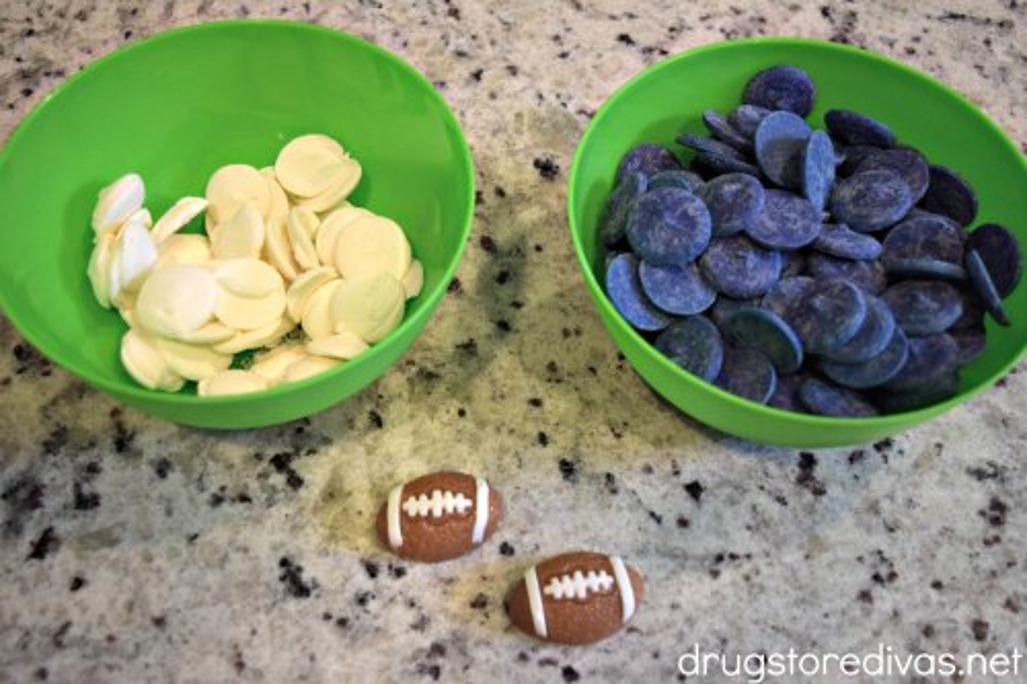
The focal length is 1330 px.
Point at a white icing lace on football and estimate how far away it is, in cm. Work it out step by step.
Pixel: (436, 504)
Endpoints: (403, 508), (473, 502)
Span in pixels = sqrt((473 - 403)**2 + (508 - 502)**2) = 70 px
Physical span ~ 2.0 cm
Depth = focal length * physical span / span in pixels = 1330 * 2.0 / 70 = 38.0 cm
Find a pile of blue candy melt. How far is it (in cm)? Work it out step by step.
Pixel: (806, 259)
Endpoints: (609, 198), (1007, 317)
Span in pixels = sqrt((1007 - 609)**2 + (317 - 198)**2) = 415 px
Physical span ~ 12.7 cm
Depth = focal length * physical span / span in pixels = 1330 * 12.7 / 415 = 40.7 cm
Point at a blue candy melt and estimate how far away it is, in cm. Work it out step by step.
Pixel: (871, 200)
Endpoints: (830, 206), (908, 194)
Span in pixels = sqrt((908 - 830)**2 + (206 - 194)**2) = 79 px
Physical span ~ 2.4 cm
Depth = focal length * physical span / span in pixels = 1330 * 2.4 / 79 = 40.4 cm
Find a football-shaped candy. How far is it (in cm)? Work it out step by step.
Pixel: (576, 598)
Endpoints: (508, 609), (641, 586)
Span in pixels = sqrt((641 - 508)**2 + (609 - 586)**2) = 135 px
Physical span ~ 3.8 cm
Depth = focal length * physical span / span in pixels = 1330 * 3.8 / 135 = 37.4 cm
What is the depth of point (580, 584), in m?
0.376
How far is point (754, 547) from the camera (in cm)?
40.3
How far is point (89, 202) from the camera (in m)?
0.436
